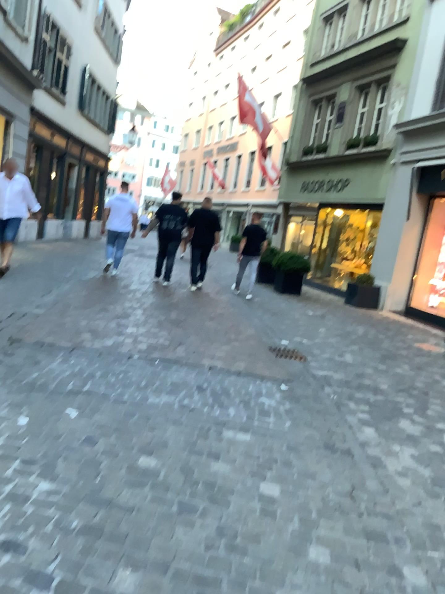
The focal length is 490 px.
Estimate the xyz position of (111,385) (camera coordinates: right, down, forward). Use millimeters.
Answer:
(-816, 699, 3654)

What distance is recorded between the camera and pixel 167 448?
2766 millimetres

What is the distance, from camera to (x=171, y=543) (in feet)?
6.41

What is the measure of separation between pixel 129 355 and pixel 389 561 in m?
2.95

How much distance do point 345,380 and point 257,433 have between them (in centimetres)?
204

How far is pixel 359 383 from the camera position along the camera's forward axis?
4984mm

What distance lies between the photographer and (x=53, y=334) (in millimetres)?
4824

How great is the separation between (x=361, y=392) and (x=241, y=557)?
3.01 m

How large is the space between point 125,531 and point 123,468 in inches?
19.6

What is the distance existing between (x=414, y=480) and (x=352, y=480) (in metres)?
0.44

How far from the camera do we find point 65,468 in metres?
2.36

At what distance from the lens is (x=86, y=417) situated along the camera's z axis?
2.99 m

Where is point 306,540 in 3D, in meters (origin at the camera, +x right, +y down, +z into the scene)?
(0.37, 1.09, 2.15)

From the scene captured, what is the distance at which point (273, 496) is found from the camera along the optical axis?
8.09ft

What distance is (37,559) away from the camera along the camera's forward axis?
68.2 inches

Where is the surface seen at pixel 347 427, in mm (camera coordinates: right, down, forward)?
(946, 1023, 3711)

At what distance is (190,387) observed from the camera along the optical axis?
390 centimetres
